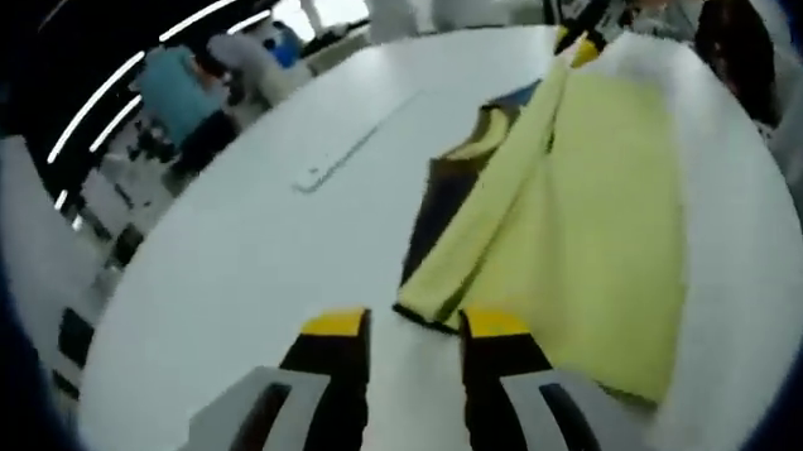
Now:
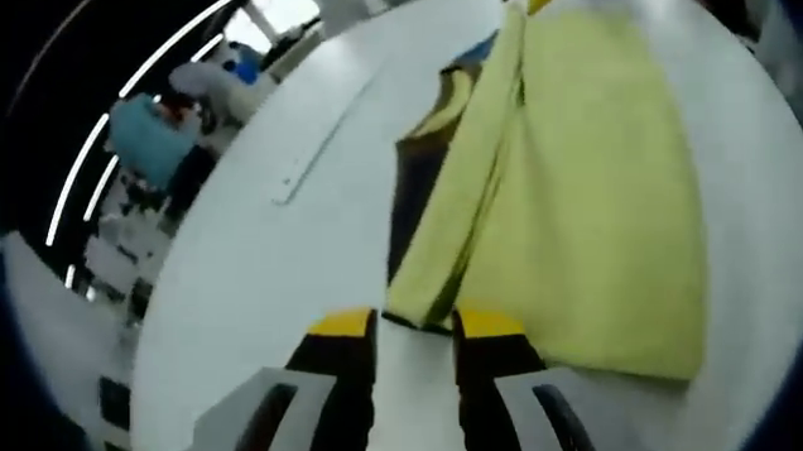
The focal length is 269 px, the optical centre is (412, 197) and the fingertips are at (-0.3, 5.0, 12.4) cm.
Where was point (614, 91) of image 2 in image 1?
[632, 155]
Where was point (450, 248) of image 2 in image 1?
[466, 258]
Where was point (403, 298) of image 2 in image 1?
[415, 295]
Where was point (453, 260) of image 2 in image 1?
[468, 269]
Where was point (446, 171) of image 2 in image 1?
[474, 194]
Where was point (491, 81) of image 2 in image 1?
[527, 126]
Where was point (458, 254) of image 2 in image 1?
[474, 264]
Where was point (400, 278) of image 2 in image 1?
[417, 277]
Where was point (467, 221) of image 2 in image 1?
[484, 240]
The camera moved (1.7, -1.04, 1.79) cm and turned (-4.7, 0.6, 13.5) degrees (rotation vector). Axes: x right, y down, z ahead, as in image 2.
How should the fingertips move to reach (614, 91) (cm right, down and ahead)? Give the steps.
Match in image 1: (632, 155)
Lens distortion: too large to triangulate
Estimated depth: about 15.1 cm
Right of the camera: about 15.5 cm
Down from the camera: about -8.1 cm
From the fingertips = (right, down, depth) - fingertips = (15.5, -8.1, 15.1) - (-0.3, 5.0, 12.4) = (15.8, -13.1, 2.7) cm
Would closing now pinch that exact spot? no
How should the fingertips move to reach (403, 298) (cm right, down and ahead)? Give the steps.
Match in image 1: (415, 295)
Lens distortion: small
Without the rotation = (415, 295) rotated by (4.7, -0.6, -13.5) degrees = (432, 268)
Shift in y = 268 - 298 = -30 px
Pixels from centre = 268 - 197 = 71 px
Depth = (focal length * move down - pixels from centre * move ahead) / shift = (269 * (-1.04) - 71 * 1.79) / (-30) = (-279.76 - 127.09) / (-30) = -406.85 / (-30) = 13.6 cm
Right of the camera: about -0.5 cm
Down from the camera: about 5.4 cm
From the fingertips = (right, down, depth) - fingertips = (-0.5, 5.4, 13.6) - (-0.3, 5.0, 12.4) = (-0.2, 0.4, 1.2) cm
Would closing now pinch that exact spot? maybe
